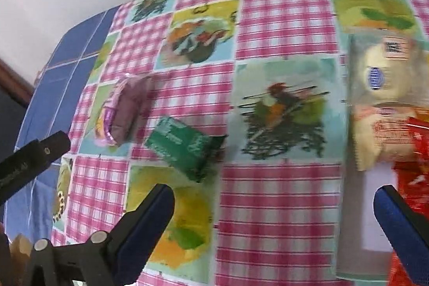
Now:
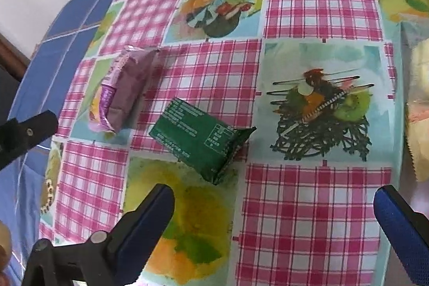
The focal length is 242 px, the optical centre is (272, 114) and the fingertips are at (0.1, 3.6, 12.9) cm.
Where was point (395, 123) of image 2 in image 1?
[346, 123]
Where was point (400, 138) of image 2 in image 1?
[346, 135]
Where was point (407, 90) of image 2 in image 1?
[352, 93]
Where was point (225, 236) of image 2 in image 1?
[207, 225]
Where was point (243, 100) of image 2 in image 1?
[219, 114]
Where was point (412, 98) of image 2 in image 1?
[356, 100]
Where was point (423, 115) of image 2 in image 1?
[365, 113]
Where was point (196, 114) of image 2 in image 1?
[181, 127]
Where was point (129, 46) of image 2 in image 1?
[126, 74]
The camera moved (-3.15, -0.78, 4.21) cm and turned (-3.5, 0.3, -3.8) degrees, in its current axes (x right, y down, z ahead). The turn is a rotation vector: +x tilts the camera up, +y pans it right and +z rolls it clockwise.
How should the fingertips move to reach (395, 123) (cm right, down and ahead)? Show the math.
Same point in image 1: (346, 123)
Lens distortion: too large to triangulate
Estimated depth ≈ 18.2 cm
Right of the camera ≈ 10.2 cm
Down from the camera ≈ 0.7 cm
From the fingertips = (right, down, depth) − fingertips = (10.2, 0.7, 18.2) − (0.1, 3.6, 12.9) = (10.1, -2.9, 5.3) cm
Is that point where the fingertips would close? no
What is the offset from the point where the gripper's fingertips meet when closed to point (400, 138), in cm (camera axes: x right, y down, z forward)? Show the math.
Same point in image 1: (346, 135)
Lens distortion: too large to triangulate
Estimated depth ≈ 15.4 cm
Right of the camera ≈ 9.1 cm
Down from the camera ≈ 1.7 cm
From the fingertips = (right, down, depth) − fingertips = (9.1, 1.7, 15.4) − (0.1, 3.6, 12.9) = (9.0, -1.9, 2.5) cm
Is that point where the fingertips would close? no
